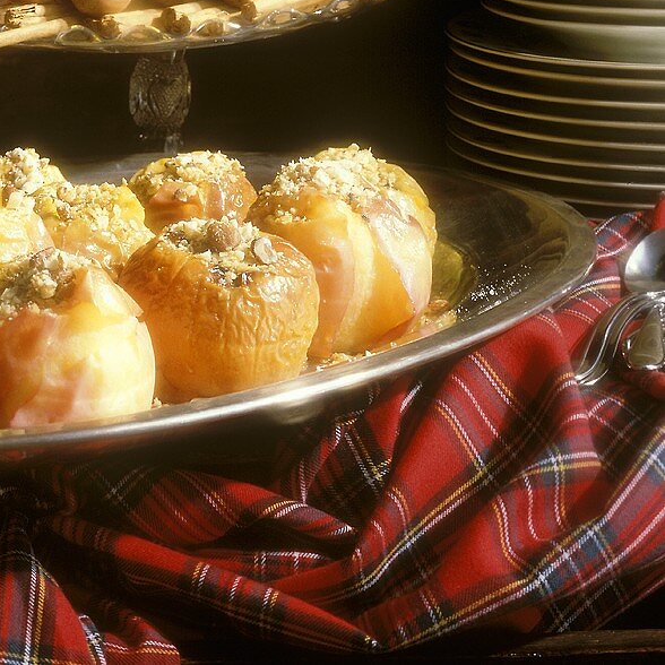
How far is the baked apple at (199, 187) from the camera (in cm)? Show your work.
Endpoints: (137, 198), (250, 181)
Physical span: about 4.7 cm
Span in the image = sqrt((250 - 137)^2 + (198 - 181)^2) = 114 px
Focal length: about 3050 px
Depth = focal length * physical span / span in the image = 3050 * 4.7 / 114 = 125.7 cm
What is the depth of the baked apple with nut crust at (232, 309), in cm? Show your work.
Endpoints: (120, 284), (318, 285)
Physical span: about 7.5 cm
Span in the image = sqrt((318 - 120)^2 + (285 - 284)^2) = 198 px
Depth = focal length * physical span / span in the image = 3050 * 7.5 / 198 = 115.5 cm
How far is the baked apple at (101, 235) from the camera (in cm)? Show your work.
Endpoints: (48, 233), (154, 233)
Physical span: about 4.3 cm
Span in the image = 154 - 48 = 106 px
Depth = focal length * physical span / span in the image = 3050 * 4.3 / 106 = 123.7 cm
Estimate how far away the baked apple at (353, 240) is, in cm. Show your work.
Endpoints: (313, 155), (395, 340)
Physical span: about 8.1 cm
Span in the image = sqrt((395 - 313)^2 + (340 - 155)^2) = 202 px
Depth = focal length * physical span / span in the image = 3050 * 8.1 / 202 = 122.3 cm
